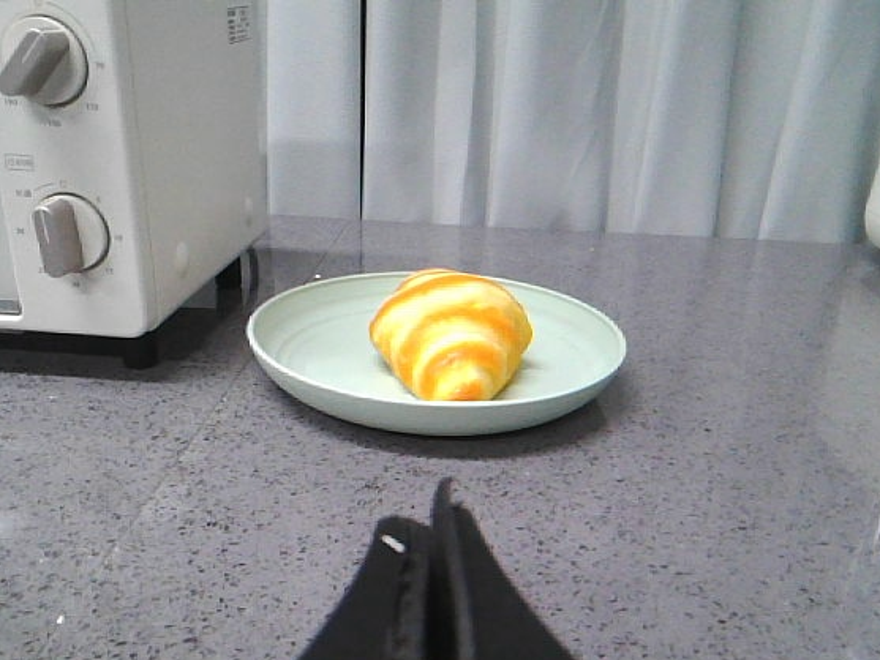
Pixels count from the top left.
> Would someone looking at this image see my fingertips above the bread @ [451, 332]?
nope
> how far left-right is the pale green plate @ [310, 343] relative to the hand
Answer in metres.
0.058 metres left
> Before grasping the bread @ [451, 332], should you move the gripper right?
yep
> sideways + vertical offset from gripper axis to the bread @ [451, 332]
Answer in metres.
0.016 metres right, 0.044 metres down
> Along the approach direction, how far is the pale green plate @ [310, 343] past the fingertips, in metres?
roughly 0.306 metres
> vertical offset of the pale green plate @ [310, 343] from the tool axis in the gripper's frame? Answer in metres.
0.069 metres down
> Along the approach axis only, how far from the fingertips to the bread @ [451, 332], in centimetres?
roughly 24.9 centimetres
